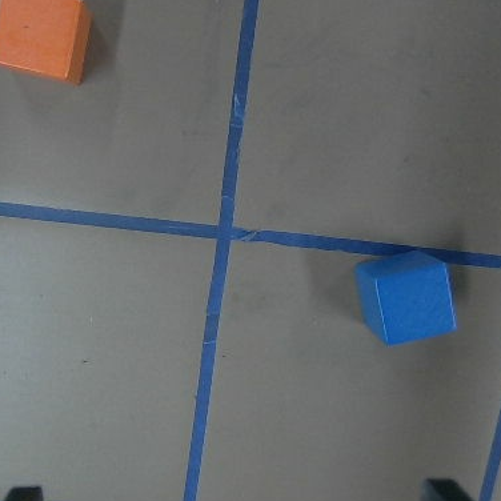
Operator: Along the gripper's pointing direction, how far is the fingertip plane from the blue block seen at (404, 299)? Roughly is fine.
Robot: about 26 centimetres
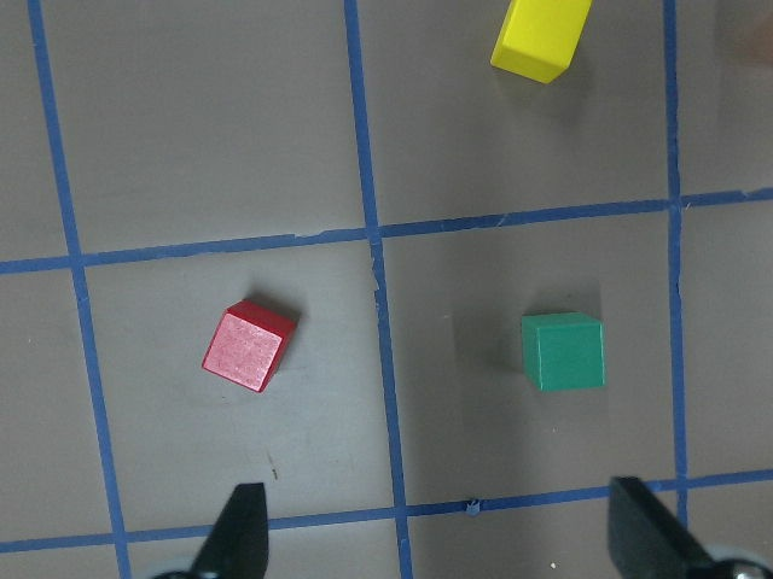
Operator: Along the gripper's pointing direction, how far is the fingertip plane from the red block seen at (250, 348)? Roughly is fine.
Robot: about 25 centimetres
